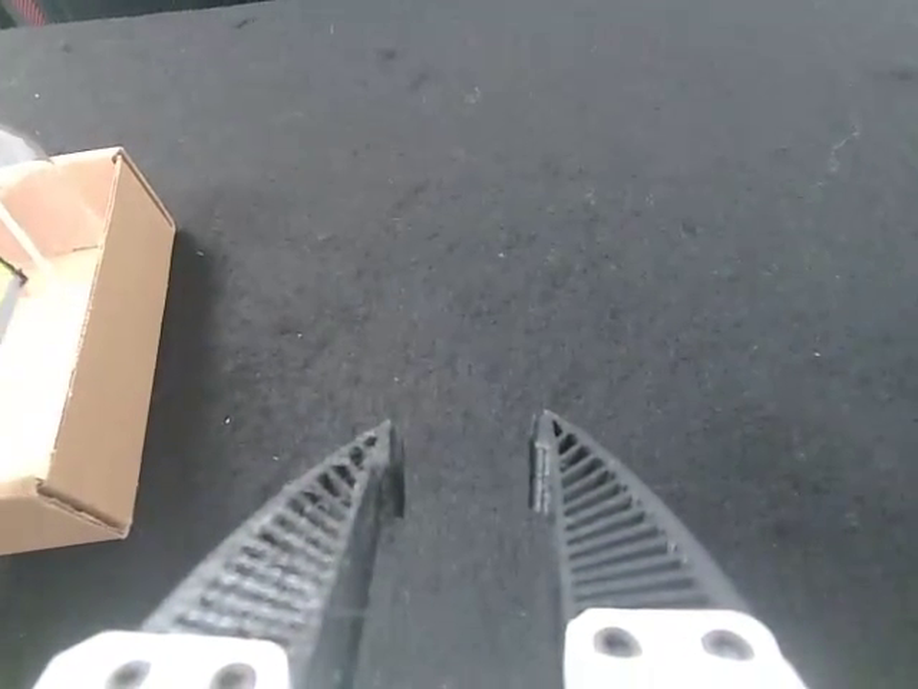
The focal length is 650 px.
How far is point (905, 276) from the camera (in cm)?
24.3
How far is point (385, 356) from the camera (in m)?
0.26
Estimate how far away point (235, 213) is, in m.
0.31
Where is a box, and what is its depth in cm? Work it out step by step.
Position in the image: (101, 330)
Opposite edges: (88, 151), (88, 541)
Apparent size = 541 - 151 = 390 px
Physical size ~ 14.9 cm
Distance = focal length * physical size / apparent size = 650 * 14.9 / 390 = 24.8 cm
